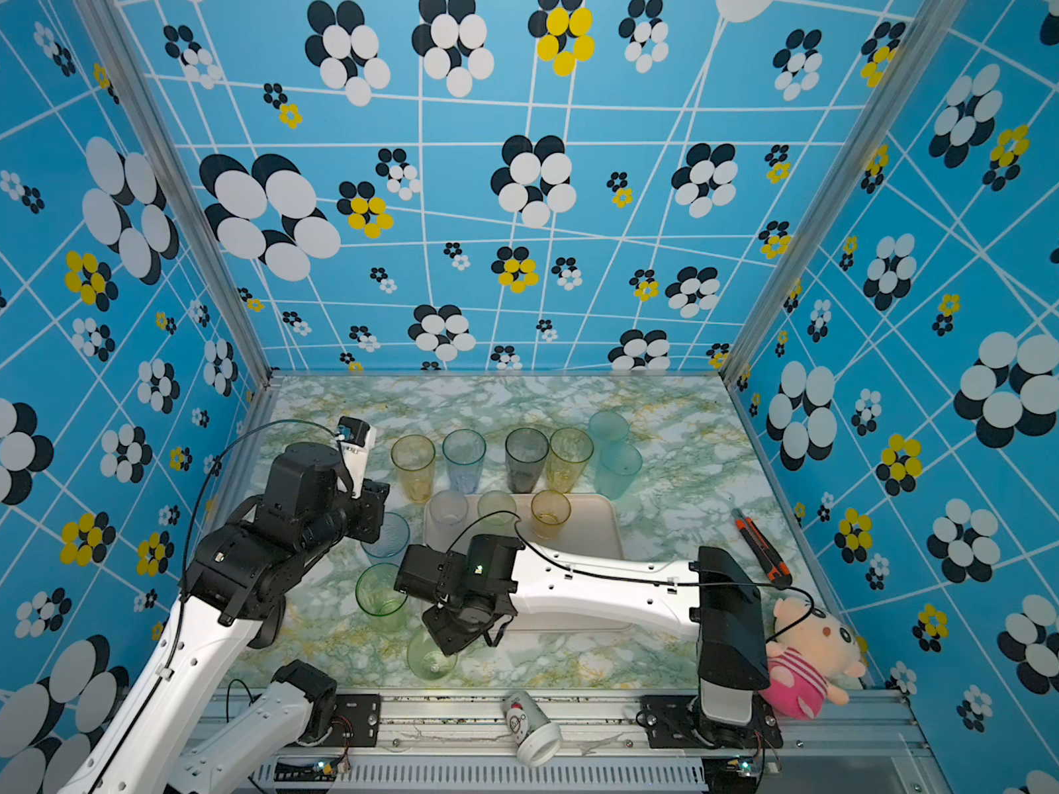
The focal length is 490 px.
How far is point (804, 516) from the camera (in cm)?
100.4
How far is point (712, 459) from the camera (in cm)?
106.4
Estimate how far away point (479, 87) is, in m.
0.792
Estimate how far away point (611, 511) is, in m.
0.977
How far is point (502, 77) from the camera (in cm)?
78.2
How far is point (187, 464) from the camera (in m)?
0.959
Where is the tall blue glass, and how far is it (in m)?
(464, 449), 0.984 m
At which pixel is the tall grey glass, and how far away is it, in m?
(526, 450), 0.978 m
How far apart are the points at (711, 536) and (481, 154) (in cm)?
84.3
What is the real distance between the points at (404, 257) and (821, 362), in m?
0.872
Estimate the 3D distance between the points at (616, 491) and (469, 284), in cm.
54.6
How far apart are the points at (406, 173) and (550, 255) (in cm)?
33.4
